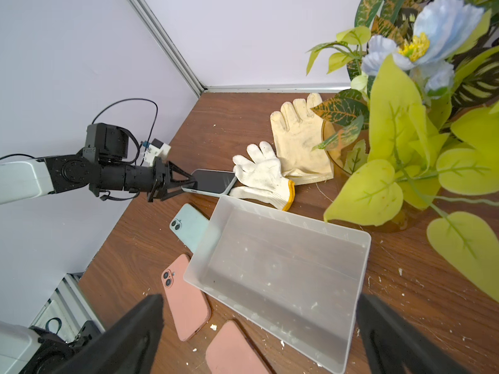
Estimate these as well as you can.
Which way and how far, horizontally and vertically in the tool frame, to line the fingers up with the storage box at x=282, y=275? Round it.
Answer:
Move 6 centimeters right and 21 centimeters down.
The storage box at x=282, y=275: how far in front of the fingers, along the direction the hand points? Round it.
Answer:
21 centimeters forward.
